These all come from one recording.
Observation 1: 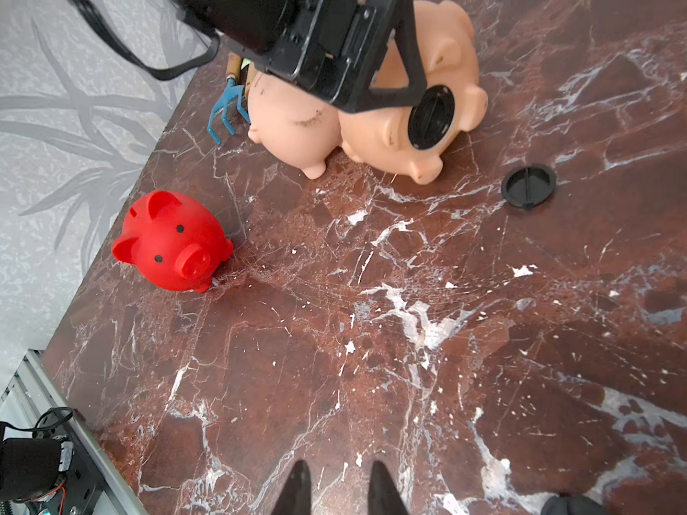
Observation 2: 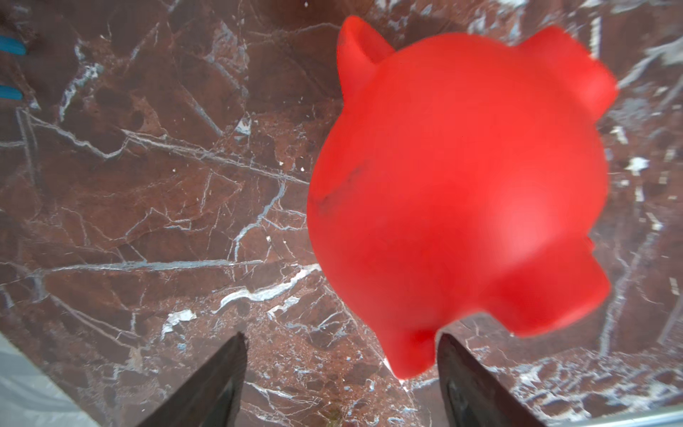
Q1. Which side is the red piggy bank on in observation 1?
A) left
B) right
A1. A)

